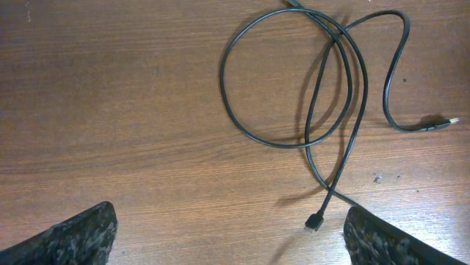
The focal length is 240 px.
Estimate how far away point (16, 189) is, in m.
0.321
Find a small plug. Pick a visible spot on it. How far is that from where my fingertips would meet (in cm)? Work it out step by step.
Where the fingertips would meet: pixel (233, 217), depth ≈ 9.5 cm
Small plug: pixel (313, 221), depth ≈ 31.7 cm
Ahead = object depth − fingertip depth = 31.7 − 9.5 = 22.2 cm
Right of the fingertips ≈ 10.6 cm
Down from the fingertips ≈ 8.5 cm
Distance = √(ahead² + right² + down²) = √(22.2² + 10.6² + 8.5²) = 26.0 cm
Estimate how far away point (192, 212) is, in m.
0.319
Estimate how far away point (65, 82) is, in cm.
34.4
